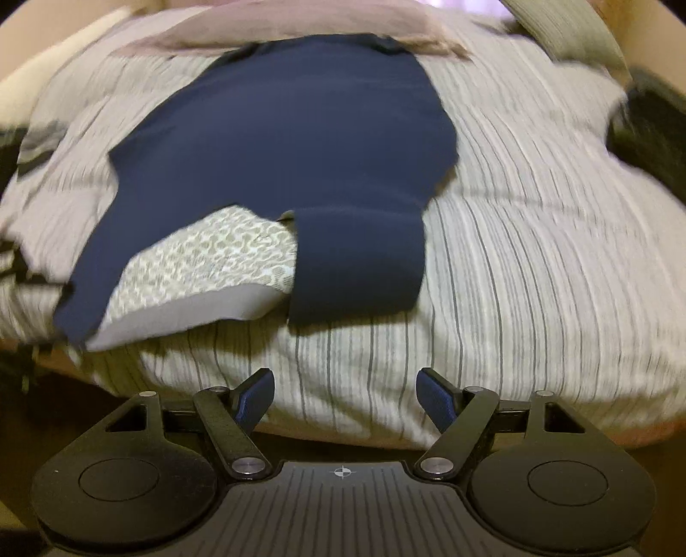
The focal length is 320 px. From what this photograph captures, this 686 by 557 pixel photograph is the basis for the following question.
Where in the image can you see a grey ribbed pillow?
(566, 30)

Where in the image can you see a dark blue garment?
(292,142)

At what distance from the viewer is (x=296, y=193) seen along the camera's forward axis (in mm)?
277

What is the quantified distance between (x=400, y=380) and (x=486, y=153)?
0.301 meters

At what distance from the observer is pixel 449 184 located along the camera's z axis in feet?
0.994

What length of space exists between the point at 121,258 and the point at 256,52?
0.480 meters

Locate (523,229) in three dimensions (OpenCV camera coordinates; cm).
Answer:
(17.6, -6.6, 26.6)

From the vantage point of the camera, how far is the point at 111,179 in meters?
0.311

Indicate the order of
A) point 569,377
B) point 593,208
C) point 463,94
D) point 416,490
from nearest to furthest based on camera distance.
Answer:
1. point 416,490
2. point 569,377
3. point 593,208
4. point 463,94

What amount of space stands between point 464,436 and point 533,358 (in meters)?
0.179

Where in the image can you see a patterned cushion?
[205,265]

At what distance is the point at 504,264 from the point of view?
0.784 feet

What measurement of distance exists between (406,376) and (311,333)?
71 millimetres

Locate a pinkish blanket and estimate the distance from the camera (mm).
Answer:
(278,25), 478 mm

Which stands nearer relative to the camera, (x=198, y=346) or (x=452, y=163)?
(x=198, y=346)

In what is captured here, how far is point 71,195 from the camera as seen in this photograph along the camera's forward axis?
29.6 centimetres

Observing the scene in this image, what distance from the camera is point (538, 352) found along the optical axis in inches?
8.12

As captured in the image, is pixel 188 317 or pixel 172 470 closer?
pixel 172 470

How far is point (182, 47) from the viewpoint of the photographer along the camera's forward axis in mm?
478

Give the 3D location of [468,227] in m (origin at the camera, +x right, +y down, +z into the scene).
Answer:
(0.114, -0.063, 0.263)

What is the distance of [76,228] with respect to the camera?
26.9 centimetres

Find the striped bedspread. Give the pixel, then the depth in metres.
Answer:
(536, 240), 0.259 metres
